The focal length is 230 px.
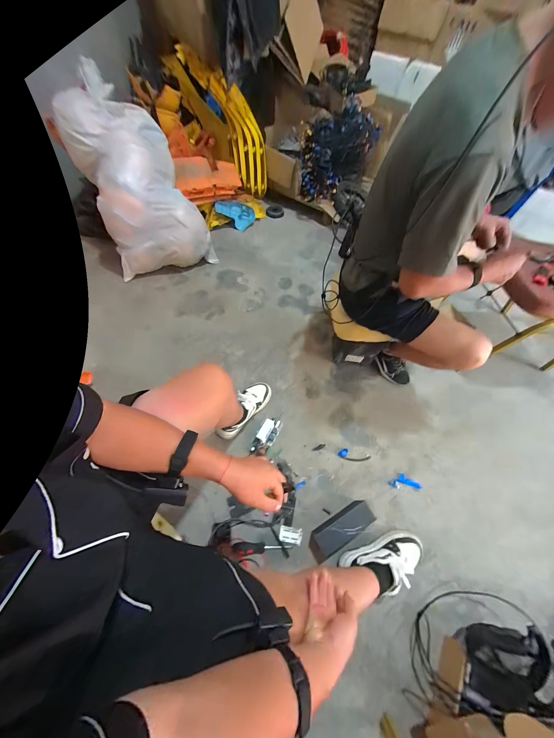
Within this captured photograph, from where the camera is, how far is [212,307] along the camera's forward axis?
1.289 m

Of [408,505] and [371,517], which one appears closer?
[371,517]

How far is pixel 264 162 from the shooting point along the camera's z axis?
1590 mm

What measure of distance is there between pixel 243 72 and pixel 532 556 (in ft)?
8.866

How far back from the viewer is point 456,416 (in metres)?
1.059

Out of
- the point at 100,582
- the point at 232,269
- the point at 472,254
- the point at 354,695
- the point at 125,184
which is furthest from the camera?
the point at 232,269

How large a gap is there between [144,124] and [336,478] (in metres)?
1.765

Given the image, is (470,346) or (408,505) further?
(408,505)

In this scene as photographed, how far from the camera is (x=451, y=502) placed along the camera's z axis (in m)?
0.902

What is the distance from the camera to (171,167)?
3.883 feet

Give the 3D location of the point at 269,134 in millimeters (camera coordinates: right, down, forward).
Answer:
(-56, -1700, 1694)

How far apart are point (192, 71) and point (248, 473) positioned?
2.019 meters

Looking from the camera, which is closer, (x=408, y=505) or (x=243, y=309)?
(x=408, y=505)

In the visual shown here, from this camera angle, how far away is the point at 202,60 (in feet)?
3.898

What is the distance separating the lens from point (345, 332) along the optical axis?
38.73 inches

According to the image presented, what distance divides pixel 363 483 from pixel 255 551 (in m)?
0.458

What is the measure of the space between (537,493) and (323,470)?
83.4 cm

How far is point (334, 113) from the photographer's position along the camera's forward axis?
160.7 cm

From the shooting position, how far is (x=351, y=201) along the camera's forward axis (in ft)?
5.668

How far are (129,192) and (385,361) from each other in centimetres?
141.1

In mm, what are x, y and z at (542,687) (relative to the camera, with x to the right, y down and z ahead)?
(703, 845, 619)

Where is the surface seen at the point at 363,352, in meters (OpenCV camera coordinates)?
(0.401, -0.075, 1.078)

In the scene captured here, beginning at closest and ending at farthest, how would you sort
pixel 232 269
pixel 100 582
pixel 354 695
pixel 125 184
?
pixel 100 582
pixel 354 695
pixel 125 184
pixel 232 269
